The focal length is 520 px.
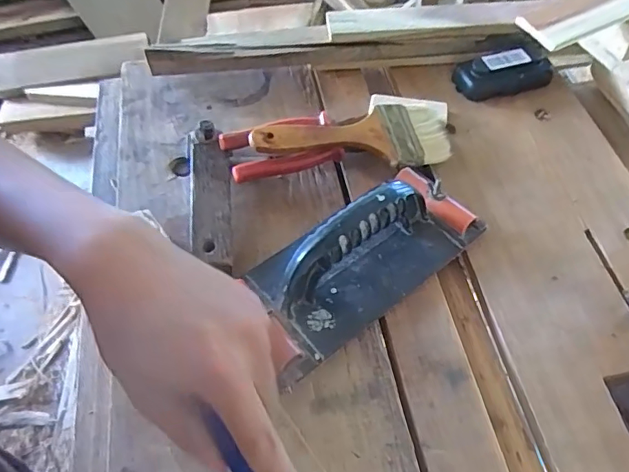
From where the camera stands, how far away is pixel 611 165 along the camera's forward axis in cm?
49.5

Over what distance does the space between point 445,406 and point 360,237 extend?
13.8cm

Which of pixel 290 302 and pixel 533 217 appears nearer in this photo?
pixel 290 302

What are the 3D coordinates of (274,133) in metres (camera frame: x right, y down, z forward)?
(-0.034, -0.090, 0.471)

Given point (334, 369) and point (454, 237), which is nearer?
point (334, 369)

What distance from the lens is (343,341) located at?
0.39 m

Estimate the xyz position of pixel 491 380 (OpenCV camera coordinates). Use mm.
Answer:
(140, 115, 393)

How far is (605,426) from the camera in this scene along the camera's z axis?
13.55 inches

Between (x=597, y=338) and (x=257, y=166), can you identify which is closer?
(x=597, y=338)

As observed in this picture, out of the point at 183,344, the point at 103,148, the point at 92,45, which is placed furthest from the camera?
the point at 92,45

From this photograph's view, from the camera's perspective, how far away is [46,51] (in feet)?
6.64

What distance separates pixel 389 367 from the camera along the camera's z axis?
0.38m

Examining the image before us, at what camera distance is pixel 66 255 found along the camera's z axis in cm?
28.6

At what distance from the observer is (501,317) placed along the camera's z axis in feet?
1.32

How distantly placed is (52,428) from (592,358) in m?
1.29

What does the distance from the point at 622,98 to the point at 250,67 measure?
0.40 meters

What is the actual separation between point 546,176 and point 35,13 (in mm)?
2306

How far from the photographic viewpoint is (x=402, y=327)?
0.40m

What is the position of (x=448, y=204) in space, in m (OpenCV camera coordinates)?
(0.117, -0.028, 0.446)

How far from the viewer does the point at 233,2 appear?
211.7cm

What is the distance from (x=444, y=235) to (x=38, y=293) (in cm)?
148.9

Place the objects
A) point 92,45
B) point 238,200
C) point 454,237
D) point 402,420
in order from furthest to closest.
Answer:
point 92,45 > point 238,200 > point 454,237 > point 402,420

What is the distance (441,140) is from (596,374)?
0.831 feet
